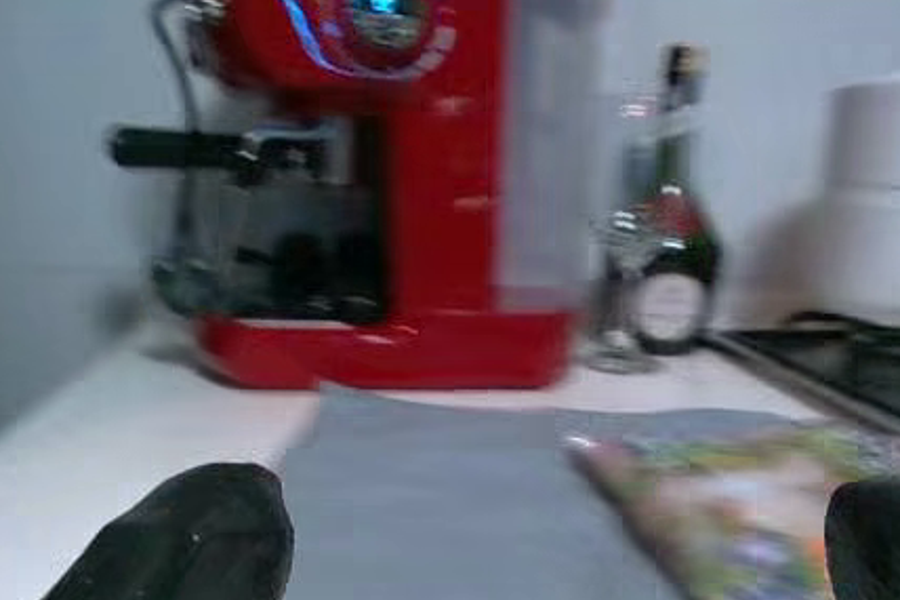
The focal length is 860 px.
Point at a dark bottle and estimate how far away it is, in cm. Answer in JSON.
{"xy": [671, 300], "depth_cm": 67.8}
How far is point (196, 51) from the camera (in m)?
0.536
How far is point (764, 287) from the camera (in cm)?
79.9
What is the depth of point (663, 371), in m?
0.646
